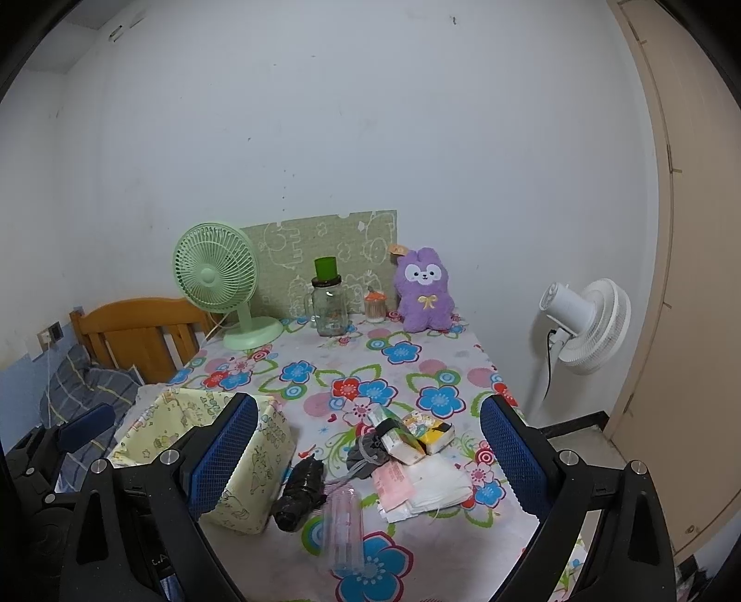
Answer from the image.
[request] If the photo were rotated 180 degrees, would the green desk fan be to the right or left of the purple plush?
[reply] right
[request] Which side of the green desk fan, left or right from the camera's view, can a gripper come in from sideways with no risk of bumping the purple plush?
[reply] left
